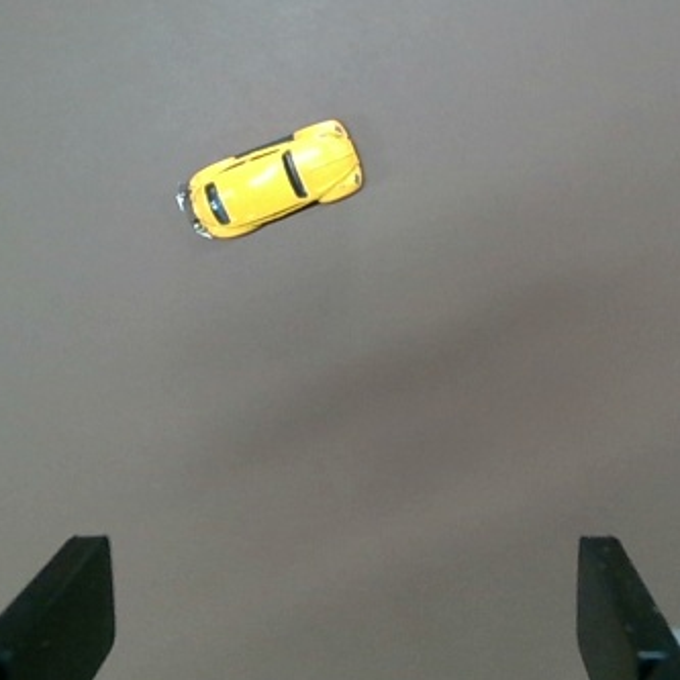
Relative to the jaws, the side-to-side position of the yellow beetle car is 7.0 cm left.
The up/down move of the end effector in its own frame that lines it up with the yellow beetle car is 7.6 cm up.
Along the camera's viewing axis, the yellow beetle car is 46.8 cm out.
